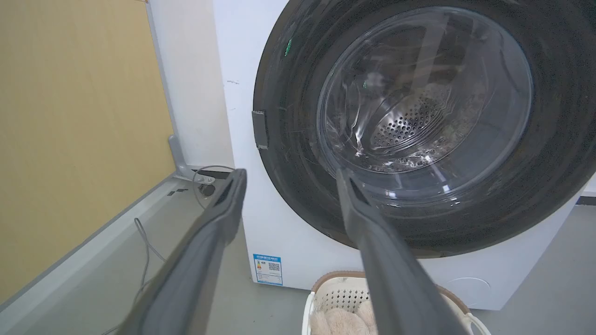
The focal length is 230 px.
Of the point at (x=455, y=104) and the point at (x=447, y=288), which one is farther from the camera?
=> I'd go with the point at (x=447, y=288).
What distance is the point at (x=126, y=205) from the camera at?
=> Its depth is about 32.4 inches.
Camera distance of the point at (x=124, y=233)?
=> It's roughly 32.5 inches from the lens.
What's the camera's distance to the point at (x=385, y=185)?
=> The depth is 17.2 inches.
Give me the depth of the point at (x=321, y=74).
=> That's 13.5 inches.
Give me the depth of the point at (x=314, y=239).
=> Looks like 19.3 inches.
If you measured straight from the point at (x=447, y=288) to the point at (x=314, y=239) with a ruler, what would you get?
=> Estimated: 12.7 inches.
